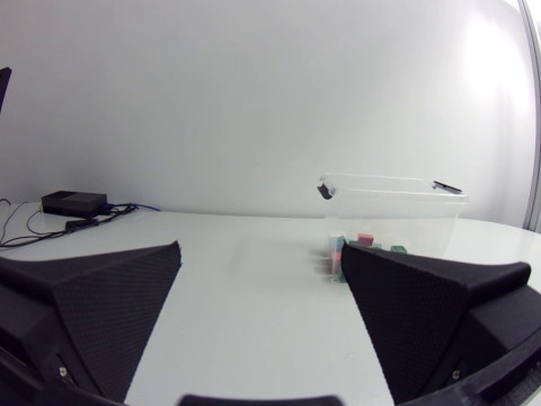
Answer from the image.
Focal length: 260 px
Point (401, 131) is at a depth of 76.5 centimeters.
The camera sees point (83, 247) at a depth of 47.7 centimeters.
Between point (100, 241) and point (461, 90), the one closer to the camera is point (100, 241).
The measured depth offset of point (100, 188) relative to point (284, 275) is 31.3 centimeters.
